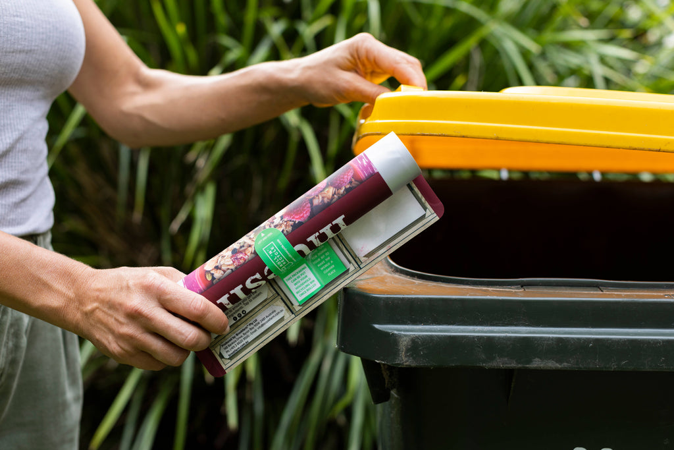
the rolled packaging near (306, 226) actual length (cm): 25
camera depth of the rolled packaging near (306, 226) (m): 0.66
